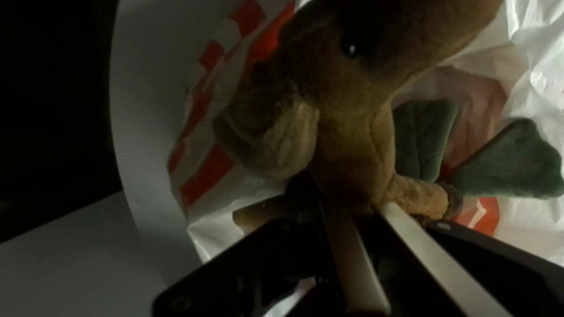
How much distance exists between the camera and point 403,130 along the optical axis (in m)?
0.278

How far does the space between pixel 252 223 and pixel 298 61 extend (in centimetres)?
8.0

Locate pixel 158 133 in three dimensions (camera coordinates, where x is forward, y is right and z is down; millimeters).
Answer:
(510, -197, -43)

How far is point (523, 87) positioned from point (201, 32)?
0.360 m

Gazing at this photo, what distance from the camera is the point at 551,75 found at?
23.7 cm

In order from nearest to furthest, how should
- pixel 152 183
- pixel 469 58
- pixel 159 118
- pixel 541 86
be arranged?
pixel 541 86 < pixel 469 58 < pixel 159 118 < pixel 152 183

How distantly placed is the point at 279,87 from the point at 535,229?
29.2 cm

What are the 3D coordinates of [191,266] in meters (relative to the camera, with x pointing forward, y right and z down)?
(0.570, -0.162, 0.187)

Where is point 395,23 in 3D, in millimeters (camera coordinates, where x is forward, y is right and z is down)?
(93, 32, -39)

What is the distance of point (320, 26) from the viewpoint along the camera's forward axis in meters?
0.103

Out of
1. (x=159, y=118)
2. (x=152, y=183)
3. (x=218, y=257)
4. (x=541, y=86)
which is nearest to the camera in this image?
(x=218, y=257)

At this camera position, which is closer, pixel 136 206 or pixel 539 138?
pixel 539 138

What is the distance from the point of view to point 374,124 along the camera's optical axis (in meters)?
0.117

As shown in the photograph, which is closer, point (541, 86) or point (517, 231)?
point (541, 86)

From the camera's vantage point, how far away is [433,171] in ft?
0.867

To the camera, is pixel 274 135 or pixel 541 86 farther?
pixel 541 86

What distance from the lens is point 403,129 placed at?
0.278 m

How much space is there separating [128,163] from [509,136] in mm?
540

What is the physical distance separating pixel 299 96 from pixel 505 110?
0.762 feet

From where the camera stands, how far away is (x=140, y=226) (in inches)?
23.49

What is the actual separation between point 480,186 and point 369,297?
0.765 ft

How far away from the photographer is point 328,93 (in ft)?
0.360

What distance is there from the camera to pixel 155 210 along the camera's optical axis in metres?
0.566
